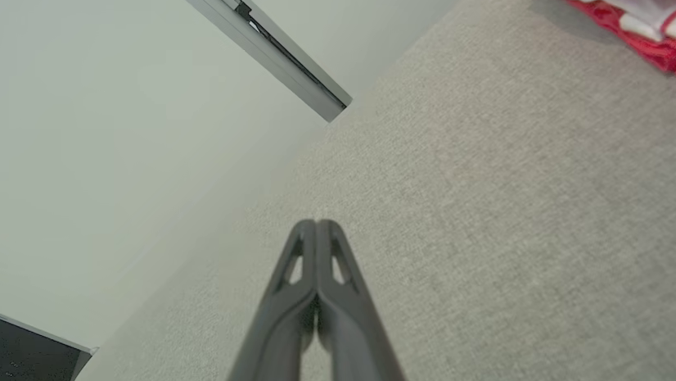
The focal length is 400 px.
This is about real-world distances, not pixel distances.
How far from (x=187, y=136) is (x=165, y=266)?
0.366 m

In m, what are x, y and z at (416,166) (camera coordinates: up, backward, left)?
(0.015, -0.262, -0.050)

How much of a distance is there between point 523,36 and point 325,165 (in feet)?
0.597

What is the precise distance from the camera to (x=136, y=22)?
0.630 meters

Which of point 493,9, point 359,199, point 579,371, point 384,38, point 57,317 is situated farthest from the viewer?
point 57,317

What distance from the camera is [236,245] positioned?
425 mm

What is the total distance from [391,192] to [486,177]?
6.7 centimetres

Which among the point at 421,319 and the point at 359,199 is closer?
the point at 421,319

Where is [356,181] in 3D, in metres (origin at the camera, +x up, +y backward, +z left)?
(0.007, -0.306, -0.014)

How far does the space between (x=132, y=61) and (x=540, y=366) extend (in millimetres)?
720

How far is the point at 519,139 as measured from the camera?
214mm

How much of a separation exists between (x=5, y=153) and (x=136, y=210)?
0.261 meters

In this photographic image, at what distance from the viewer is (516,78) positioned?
0.243 meters

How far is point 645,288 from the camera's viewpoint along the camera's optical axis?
0.139 metres

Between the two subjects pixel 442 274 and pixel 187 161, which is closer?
pixel 442 274

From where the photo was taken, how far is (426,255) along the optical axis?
8.34 inches

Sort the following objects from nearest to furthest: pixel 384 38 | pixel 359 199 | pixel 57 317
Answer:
1. pixel 359 199
2. pixel 384 38
3. pixel 57 317

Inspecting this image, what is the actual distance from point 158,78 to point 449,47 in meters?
0.533

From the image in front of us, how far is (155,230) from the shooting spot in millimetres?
875

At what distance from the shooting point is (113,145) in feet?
2.457

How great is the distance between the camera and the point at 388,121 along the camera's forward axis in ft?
1.080

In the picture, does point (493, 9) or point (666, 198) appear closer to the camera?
point (666, 198)

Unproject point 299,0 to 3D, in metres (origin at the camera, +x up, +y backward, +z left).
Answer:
(0.292, -0.628, 0.060)
